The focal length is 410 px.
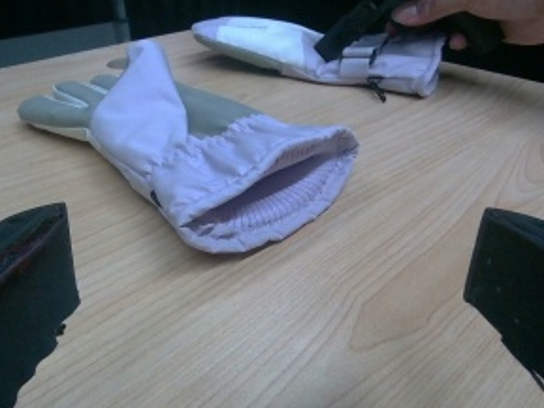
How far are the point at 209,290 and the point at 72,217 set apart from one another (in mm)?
94

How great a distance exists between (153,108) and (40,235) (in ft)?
0.607

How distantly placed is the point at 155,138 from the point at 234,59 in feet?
0.888

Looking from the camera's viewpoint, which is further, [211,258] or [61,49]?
[61,49]

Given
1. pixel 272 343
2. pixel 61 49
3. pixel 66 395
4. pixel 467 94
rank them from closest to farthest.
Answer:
pixel 66 395 → pixel 272 343 → pixel 467 94 → pixel 61 49

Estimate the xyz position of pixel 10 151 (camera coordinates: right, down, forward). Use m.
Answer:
(-0.184, -0.037, 0.270)

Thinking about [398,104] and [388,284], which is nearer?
[388,284]

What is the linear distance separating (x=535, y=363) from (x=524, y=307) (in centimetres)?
1.0

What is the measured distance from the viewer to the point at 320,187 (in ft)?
0.754

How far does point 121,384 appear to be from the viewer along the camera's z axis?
0.442 ft

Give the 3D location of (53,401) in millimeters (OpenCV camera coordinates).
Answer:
(-73, 66, 128)

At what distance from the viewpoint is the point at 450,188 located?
249 millimetres

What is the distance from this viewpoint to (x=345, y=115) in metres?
0.335

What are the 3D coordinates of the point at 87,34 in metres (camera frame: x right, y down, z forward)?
(-0.615, -0.565, 1.306)

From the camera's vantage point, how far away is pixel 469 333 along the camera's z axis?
162mm

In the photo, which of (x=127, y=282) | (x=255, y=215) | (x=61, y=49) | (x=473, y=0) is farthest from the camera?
(x=61, y=49)

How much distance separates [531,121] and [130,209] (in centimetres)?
30.7

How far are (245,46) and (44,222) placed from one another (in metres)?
0.361

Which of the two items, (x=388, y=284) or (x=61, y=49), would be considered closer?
(x=388, y=284)

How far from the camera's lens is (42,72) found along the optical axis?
16.38 inches

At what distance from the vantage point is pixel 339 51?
388mm

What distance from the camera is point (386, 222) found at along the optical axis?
0.722 ft

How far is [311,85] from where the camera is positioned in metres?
0.392
